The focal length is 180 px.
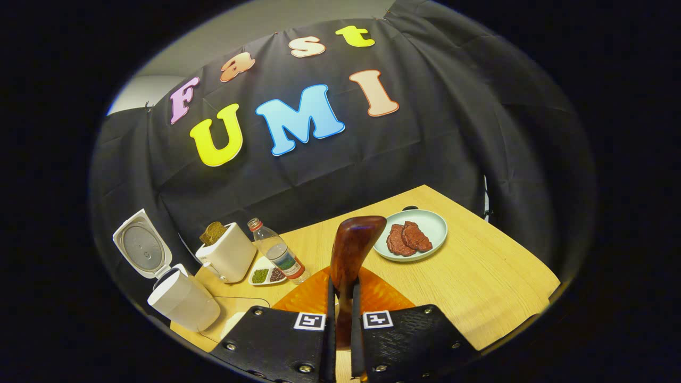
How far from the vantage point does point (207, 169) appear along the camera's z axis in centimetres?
67.1

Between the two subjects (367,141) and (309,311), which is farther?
(367,141)

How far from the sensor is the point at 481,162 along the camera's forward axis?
0.528 metres

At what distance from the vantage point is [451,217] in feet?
1.302

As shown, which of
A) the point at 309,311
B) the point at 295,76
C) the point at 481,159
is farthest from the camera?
the point at 295,76

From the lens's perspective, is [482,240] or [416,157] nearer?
[482,240]

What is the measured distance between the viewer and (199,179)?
0.679m

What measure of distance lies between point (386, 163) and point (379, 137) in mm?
133

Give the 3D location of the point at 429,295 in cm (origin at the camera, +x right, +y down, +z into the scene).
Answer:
(15.7, 20.5, 22.9)

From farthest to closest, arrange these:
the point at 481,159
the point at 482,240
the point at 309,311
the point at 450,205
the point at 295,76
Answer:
the point at 295,76
the point at 481,159
the point at 450,205
the point at 482,240
the point at 309,311

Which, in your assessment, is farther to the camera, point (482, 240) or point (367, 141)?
point (367, 141)

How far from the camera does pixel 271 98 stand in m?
0.620

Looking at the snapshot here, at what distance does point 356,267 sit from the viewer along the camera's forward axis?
10.1 cm

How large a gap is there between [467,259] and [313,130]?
723 millimetres

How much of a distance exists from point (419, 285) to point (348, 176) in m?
0.562

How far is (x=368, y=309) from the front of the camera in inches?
2.99

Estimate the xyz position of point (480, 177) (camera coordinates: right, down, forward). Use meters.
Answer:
(0.613, -0.089, 0.570)

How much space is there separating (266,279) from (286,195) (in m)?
0.430

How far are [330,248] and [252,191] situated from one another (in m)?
0.487

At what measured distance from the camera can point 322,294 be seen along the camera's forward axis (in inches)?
3.64

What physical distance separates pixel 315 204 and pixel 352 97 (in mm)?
570

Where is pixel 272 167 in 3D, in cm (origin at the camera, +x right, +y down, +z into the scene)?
(-30.5, -13.6, 70.3)

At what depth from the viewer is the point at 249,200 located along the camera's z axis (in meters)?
0.736
